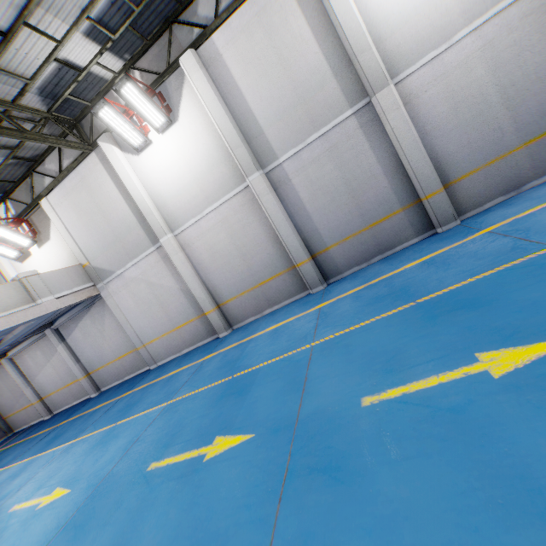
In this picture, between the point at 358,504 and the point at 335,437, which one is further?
the point at 335,437

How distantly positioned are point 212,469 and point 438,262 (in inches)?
217

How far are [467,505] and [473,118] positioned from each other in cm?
826

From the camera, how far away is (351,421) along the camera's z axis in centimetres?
299

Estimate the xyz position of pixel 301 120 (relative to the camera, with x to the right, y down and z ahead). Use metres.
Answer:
(0.81, -4.33, 7.77)

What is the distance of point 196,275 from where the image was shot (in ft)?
32.0

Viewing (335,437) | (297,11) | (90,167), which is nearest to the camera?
(335,437)

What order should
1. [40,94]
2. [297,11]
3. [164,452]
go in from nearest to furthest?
1. [164,452]
2. [297,11]
3. [40,94]

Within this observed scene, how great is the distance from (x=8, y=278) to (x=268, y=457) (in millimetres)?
14997

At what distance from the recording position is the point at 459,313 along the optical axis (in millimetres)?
3729

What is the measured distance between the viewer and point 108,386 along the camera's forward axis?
504 inches

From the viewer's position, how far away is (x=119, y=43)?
7.84m

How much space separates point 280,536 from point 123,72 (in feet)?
38.1

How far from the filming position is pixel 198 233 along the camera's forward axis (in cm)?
945

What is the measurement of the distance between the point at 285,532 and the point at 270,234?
7412 millimetres

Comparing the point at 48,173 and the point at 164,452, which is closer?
the point at 164,452

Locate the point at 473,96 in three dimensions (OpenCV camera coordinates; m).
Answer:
(4.92, -4.33, 6.71)

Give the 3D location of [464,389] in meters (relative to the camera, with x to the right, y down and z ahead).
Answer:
(1.83, 1.11, 2.61)

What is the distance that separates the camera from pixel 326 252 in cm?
855

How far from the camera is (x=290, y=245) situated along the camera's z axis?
853 cm

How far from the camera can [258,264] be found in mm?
9195

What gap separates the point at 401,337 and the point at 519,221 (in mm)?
3895

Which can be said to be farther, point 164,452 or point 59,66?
point 59,66
